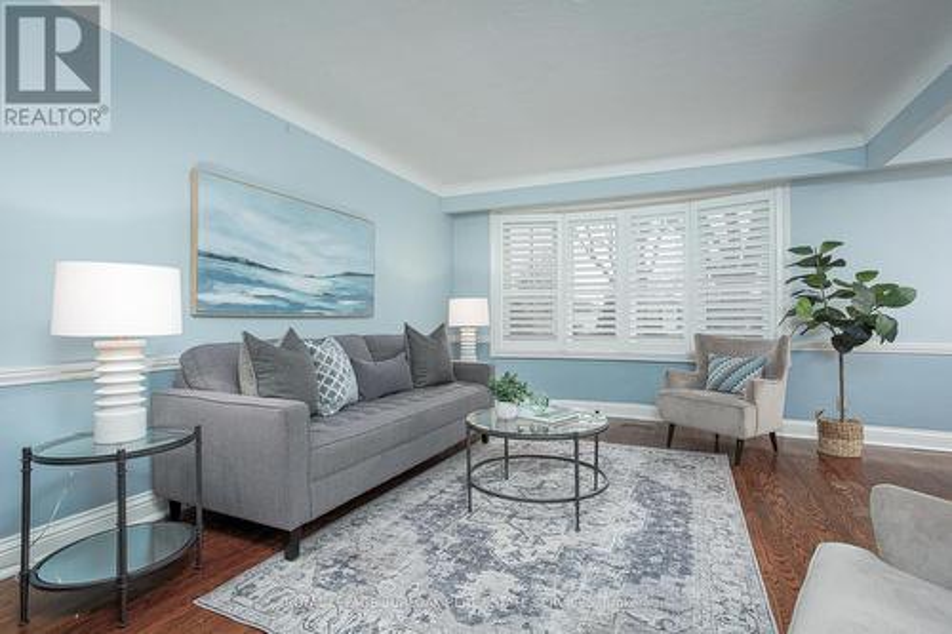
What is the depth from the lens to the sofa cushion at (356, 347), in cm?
339.5
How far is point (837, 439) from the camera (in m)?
3.365
